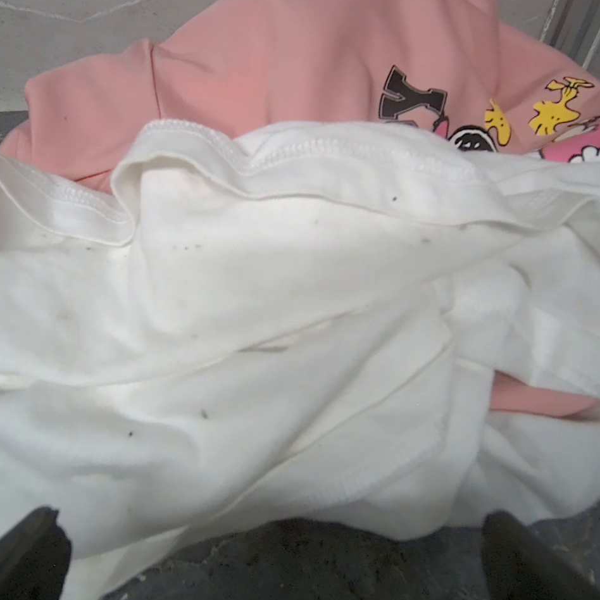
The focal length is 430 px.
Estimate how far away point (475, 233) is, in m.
0.14
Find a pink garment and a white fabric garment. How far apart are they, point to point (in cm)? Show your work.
Pink garment: at (393, 45), depth ≈ 20.2 cm
White fabric garment: at (199, 354), depth ≈ 12.9 cm
Offset in the image plane ≈ 14.9 cm
Depth offset = 20.2 - 12.9 = 7.3 cm
Distance = √(offset in the image plane² + depth offset²) = √(14.9² + 7.3²) = 16.6 cm
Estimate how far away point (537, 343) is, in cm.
13.4
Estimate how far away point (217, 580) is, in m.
0.15
